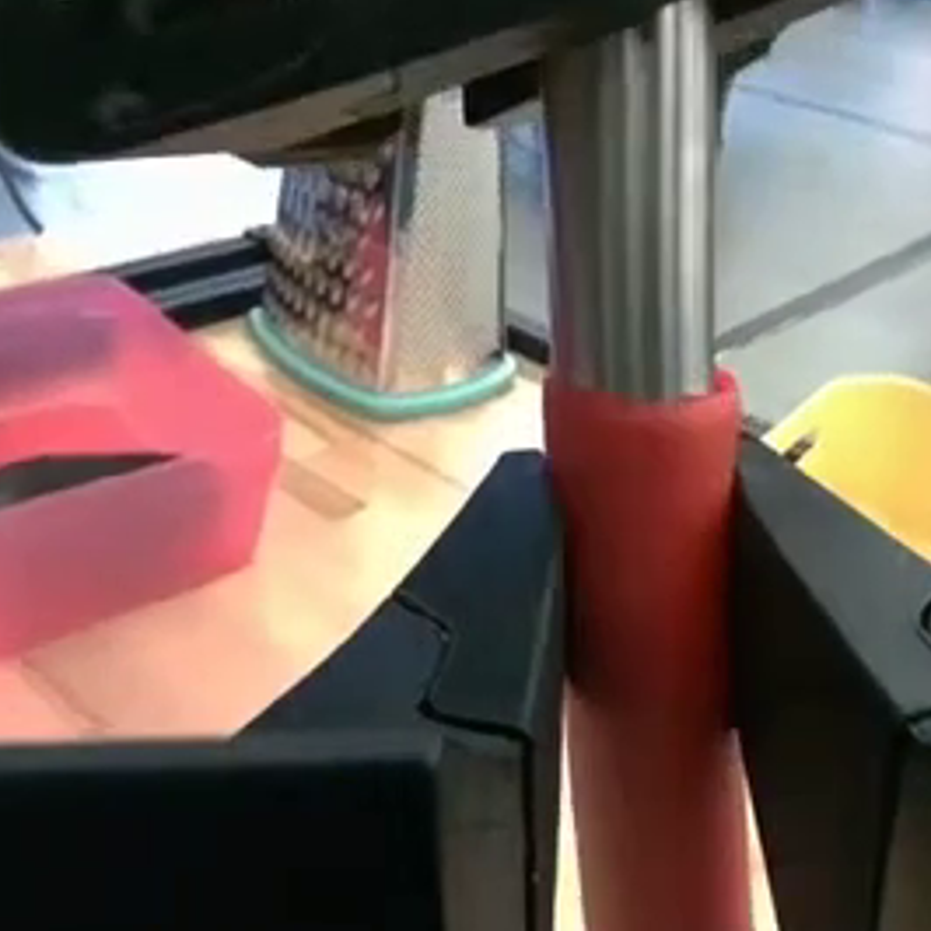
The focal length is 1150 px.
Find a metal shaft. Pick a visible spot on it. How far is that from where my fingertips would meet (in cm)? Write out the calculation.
Where the fingertips would meet: pixel (658, 510), depth ≈ 10.9 cm
Metal shaft: pixel (628, 82), depth ≈ 8.8 cm
Ahead = object depth - fingertip depth = 8.8 - 10.9 = -2.1 cm
Right of the fingertips ≈ -0.4 cm
Down from the fingertips ≈ -3.6 cm
Total distance = √(ahead² + right² + down²) = √((-2.1)² + (-0.4)² + (-3.6)²) = 4.2 cm
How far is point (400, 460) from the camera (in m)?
0.581
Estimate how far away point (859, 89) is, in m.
4.938
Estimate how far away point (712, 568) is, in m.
0.091
